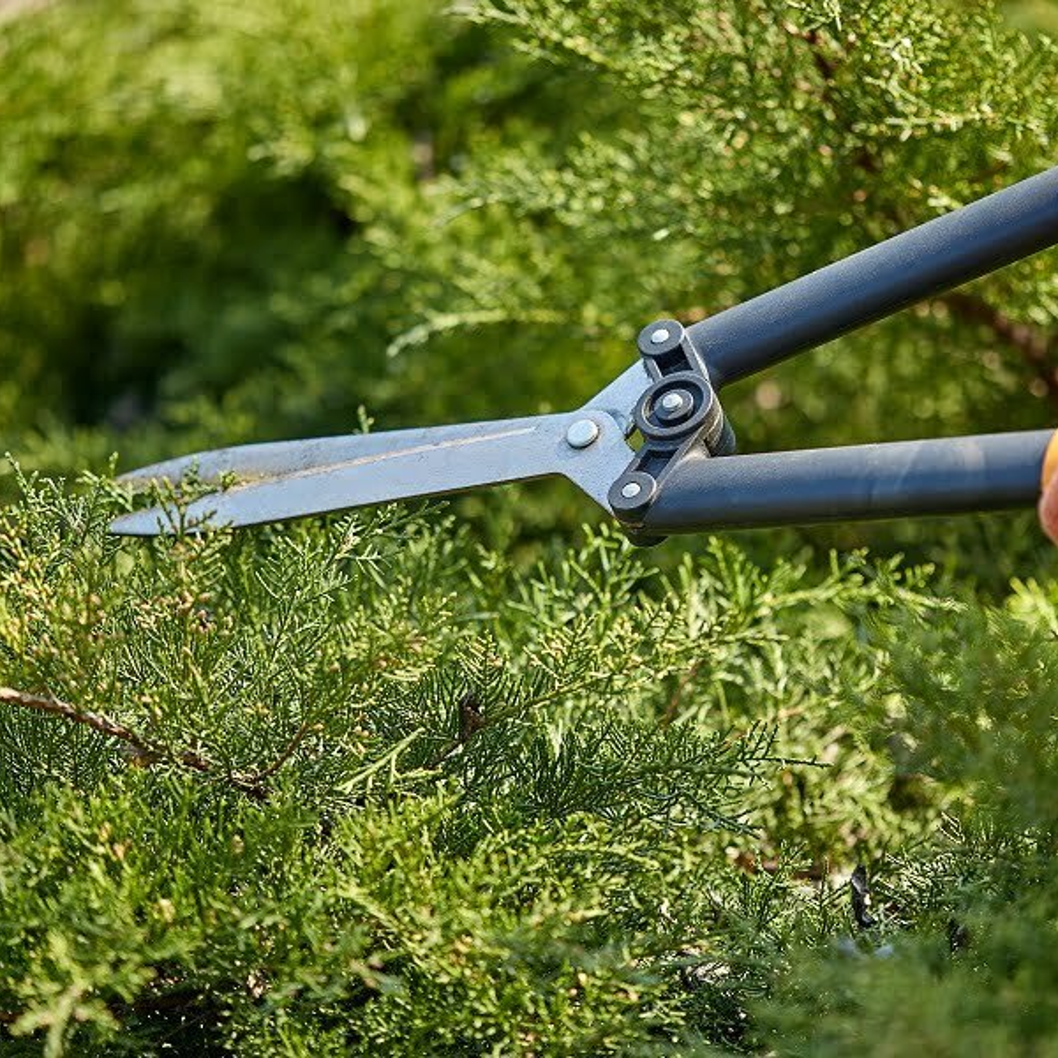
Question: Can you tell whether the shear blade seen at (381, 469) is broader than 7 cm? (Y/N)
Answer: N

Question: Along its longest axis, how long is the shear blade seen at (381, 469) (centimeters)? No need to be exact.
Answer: ~23 cm

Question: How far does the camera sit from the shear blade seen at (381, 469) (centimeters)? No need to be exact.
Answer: ~106 cm

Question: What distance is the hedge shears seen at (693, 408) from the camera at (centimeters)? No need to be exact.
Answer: ~102 cm

